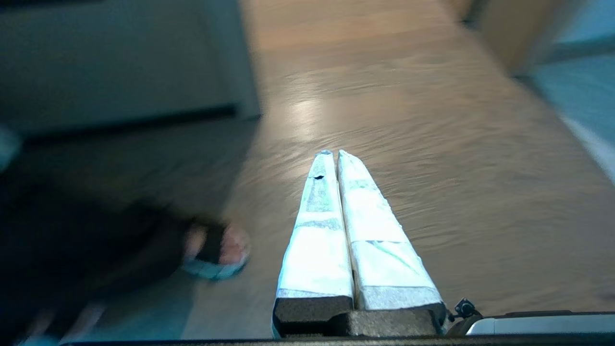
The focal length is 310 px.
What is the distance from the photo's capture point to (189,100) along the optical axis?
83.7 cm

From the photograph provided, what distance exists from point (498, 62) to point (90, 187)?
50.32 inches

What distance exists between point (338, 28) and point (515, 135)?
68.3cm

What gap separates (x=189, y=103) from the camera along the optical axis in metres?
0.848

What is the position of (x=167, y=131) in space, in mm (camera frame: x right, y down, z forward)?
(-405, -134, 901)

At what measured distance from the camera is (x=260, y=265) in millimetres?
722

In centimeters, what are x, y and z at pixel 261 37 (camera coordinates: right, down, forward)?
(-16.5, -49.7, 110.8)

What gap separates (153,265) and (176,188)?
1.033 feet

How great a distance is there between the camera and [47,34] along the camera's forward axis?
0.621 meters

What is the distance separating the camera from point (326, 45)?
1086 mm

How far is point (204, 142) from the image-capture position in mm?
887

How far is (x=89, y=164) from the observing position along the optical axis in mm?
847

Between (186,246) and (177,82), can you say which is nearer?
(186,246)

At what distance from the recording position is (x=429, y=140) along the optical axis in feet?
2.920

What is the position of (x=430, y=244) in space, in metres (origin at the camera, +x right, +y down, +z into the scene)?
(0.290, 0.159, 0.742)

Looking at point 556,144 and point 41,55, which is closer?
point 41,55

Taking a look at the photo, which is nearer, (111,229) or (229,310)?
(111,229)

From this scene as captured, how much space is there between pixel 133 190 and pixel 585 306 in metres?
1.074

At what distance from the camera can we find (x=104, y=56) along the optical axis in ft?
2.241

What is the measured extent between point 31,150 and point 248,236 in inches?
26.33

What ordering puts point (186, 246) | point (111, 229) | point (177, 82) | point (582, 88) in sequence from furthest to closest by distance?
point (582, 88) → point (177, 82) → point (186, 246) → point (111, 229)

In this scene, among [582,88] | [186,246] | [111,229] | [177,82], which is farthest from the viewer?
[582,88]

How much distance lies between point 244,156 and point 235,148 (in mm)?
40
